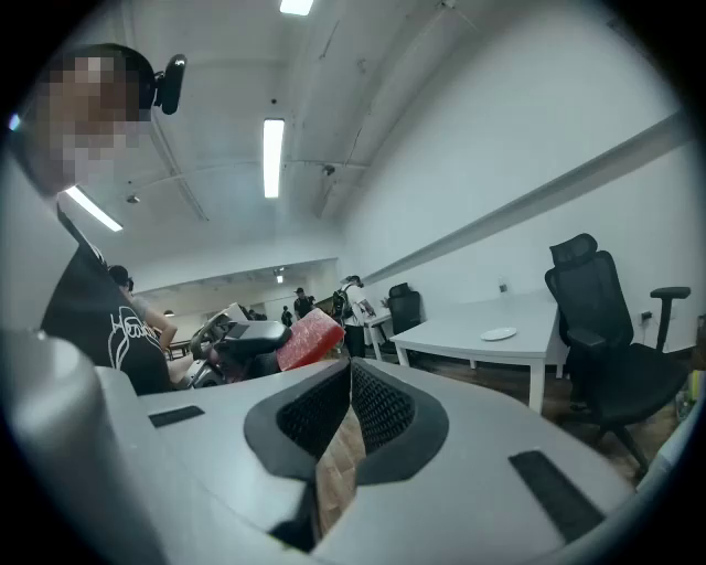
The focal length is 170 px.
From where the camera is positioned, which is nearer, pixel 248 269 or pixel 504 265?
pixel 504 265

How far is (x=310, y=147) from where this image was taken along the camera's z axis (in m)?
1.87

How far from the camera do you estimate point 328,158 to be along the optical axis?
2.14 m

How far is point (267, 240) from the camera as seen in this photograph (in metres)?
3.10

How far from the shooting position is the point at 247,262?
2.91m

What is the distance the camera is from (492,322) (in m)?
0.80

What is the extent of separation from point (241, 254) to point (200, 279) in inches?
37.51

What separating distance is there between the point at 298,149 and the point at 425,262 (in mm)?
2262

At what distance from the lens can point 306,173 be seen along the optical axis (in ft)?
7.77

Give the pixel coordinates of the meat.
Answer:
[309, 338]

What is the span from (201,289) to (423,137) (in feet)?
20.96

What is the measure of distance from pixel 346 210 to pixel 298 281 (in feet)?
10.25

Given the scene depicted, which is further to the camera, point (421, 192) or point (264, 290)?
point (264, 290)

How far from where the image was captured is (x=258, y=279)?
4958 millimetres

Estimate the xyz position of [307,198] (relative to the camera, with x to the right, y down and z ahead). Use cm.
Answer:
(-89.9, -160.3, 300.1)

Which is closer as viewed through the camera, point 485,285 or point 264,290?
point 485,285

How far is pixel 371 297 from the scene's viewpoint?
334.2 centimetres

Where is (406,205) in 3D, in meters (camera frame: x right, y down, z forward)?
(0.652, -0.911, 1.890)
